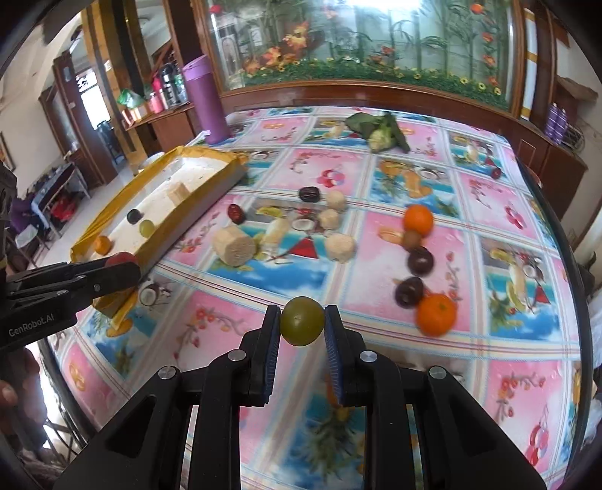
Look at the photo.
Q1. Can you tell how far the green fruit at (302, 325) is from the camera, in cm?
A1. 11.2 cm

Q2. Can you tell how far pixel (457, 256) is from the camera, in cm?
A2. 20.4 cm

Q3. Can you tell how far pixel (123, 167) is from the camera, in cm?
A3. 285.6 cm

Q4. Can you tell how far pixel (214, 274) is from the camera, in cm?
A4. 23.1 cm

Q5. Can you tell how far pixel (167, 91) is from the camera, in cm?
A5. 125.4 cm

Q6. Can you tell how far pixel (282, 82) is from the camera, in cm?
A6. 105.8 cm

